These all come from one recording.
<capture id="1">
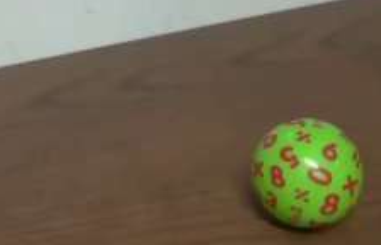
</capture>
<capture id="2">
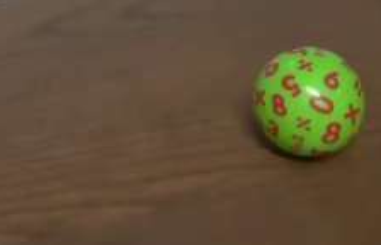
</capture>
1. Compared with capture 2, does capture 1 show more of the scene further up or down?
Up.
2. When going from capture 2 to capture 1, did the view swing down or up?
Up.
